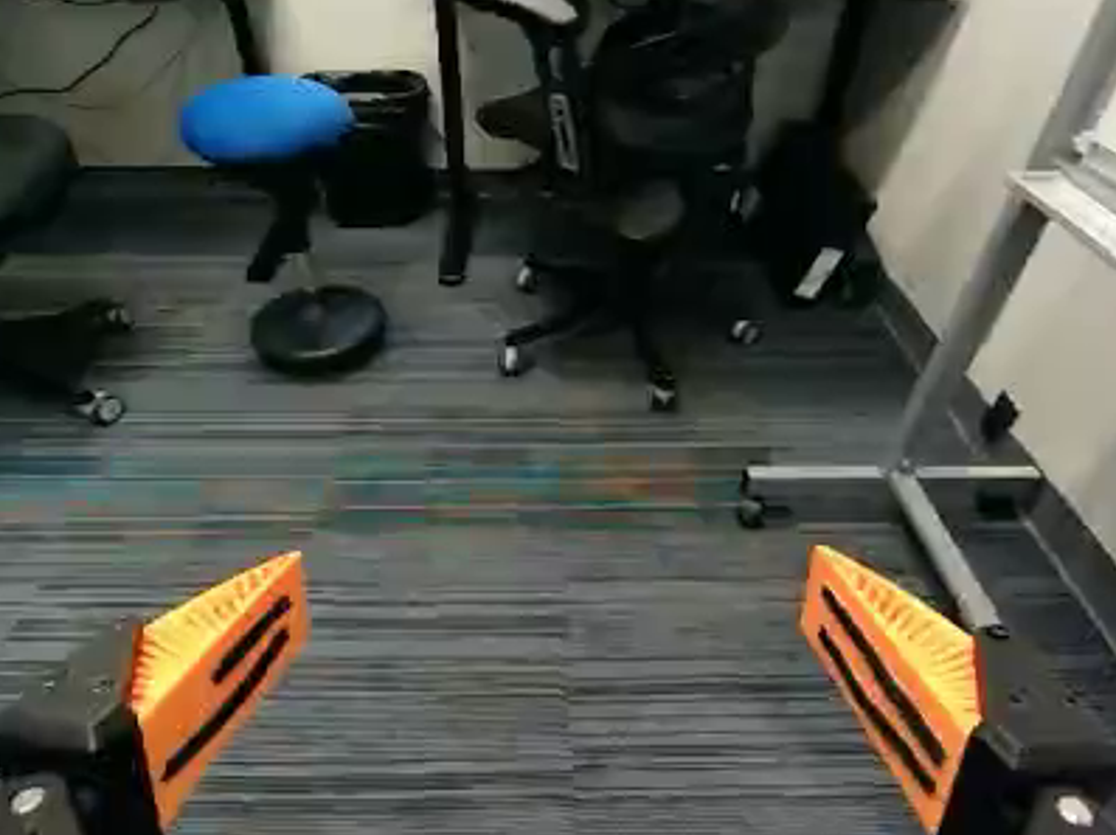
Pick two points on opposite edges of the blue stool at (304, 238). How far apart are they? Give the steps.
Physical size ≈ 61.4 cm
Edges: (250, 76), (347, 367)
Size in the image = √((347 − 250)² + (367 − 76)²) = 307 px
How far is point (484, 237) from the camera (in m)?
2.113
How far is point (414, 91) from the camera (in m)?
2.023
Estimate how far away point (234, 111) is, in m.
1.212
